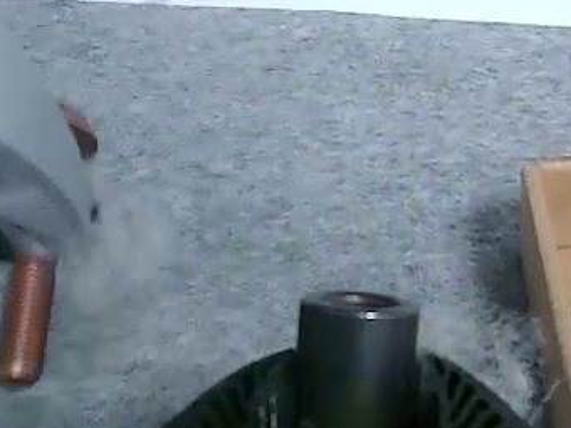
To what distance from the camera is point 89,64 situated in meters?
0.416

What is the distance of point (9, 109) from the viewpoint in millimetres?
130

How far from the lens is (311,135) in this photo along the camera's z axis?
352 millimetres

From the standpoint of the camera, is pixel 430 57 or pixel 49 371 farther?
pixel 430 57

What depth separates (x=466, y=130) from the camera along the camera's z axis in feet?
1.140

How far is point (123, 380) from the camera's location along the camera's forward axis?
25.2cm

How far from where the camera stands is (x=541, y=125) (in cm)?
34.6

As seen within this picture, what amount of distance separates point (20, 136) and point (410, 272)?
174mm

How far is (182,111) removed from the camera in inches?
14.74

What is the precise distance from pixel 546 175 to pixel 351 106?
131mm

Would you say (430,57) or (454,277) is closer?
(454,277)

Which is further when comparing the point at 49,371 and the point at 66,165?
the point at 49,371

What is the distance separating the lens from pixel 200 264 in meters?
0.291

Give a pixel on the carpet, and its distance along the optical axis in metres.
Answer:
[172,376], 0.251 metres

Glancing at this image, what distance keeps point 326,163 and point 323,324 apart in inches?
8.70

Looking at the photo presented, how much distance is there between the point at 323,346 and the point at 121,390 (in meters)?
0.148

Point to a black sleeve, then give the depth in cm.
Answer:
(348, 417), 11.6 cm

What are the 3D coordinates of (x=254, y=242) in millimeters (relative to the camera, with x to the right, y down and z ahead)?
(-12, 11, 298)

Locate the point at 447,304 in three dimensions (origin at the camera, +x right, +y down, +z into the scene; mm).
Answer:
(57, 32, 264)
